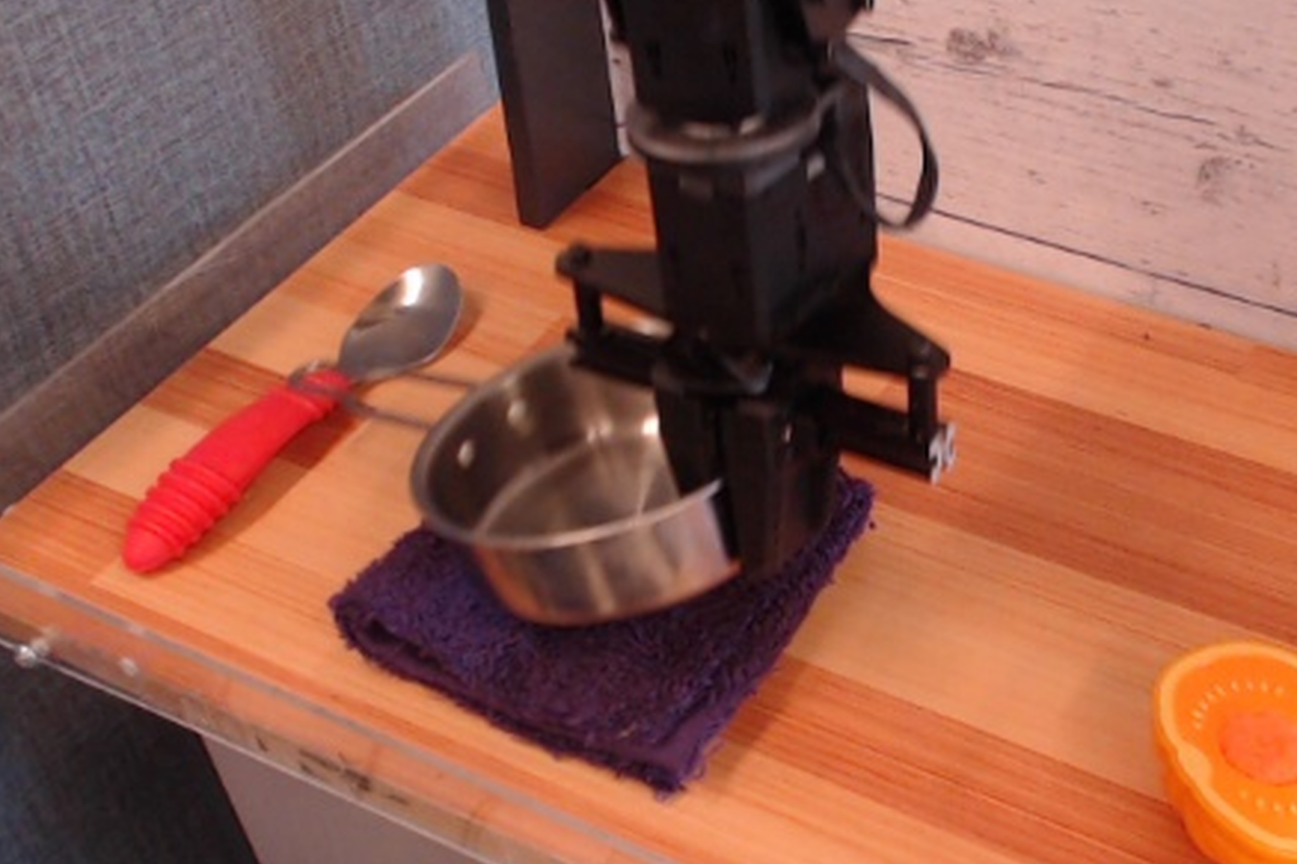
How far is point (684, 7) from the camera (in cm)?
34.7
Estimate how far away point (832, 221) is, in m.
0.392
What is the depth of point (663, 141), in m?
0.358
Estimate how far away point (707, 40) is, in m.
0.350
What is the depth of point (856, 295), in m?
0.397
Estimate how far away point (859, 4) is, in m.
0.375
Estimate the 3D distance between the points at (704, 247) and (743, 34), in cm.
4.9
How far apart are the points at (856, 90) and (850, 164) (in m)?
0.016
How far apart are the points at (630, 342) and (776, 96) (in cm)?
8.3
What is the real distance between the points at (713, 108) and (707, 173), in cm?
1.4
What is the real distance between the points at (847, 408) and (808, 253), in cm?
3.4
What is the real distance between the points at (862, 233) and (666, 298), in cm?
4.6
